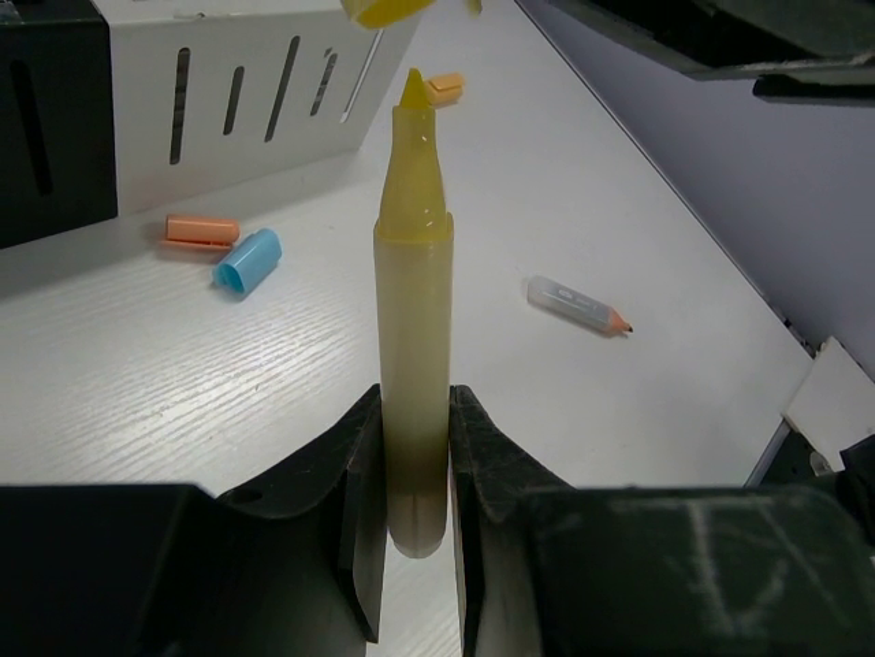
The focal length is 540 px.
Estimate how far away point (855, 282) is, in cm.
58.5
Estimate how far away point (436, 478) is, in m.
0.08
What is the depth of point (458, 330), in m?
0.38
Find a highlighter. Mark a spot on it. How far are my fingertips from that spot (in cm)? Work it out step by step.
Where the fingertips would meet: at (420, 394), depth ~ 14.9 cm
Highlighter: at (414, 225), depth ~ 8.9 cm
Ahead = object depth - fingertip depth = 8.9 - 14.9 = -6.0 cm
Right of the fingertips ~ 0.1 cm
Down from the fingertips ~ -3.5 cm
Distance = sqrt(ahead**2 + right**2 + down**2) = sqrt((-6.0)**2 + 0.1**2 + (-3.5)**2) = 6.9 cm
